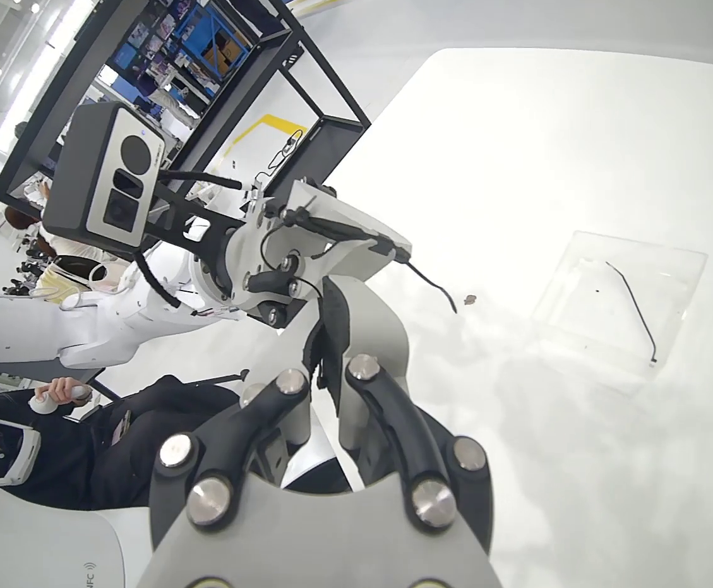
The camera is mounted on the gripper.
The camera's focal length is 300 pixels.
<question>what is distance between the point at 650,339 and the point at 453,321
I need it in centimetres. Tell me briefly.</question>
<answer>Roughly 16.7 cm in a straight line.</answer>
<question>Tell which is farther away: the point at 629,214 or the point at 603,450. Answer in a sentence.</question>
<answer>It's the point at 629,214.</answer>
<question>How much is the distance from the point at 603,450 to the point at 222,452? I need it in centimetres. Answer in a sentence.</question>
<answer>I get 29.7 cm.</answer>
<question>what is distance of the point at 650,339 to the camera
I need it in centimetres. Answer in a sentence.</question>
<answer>The camera is 25.3 cm from the point at 650,339.</answer>
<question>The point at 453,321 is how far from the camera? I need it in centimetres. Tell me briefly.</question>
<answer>Close to 35.7 cm.</answer>
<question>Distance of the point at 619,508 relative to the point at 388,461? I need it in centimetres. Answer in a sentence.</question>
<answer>The distance is about 26.7 cm.</answer>
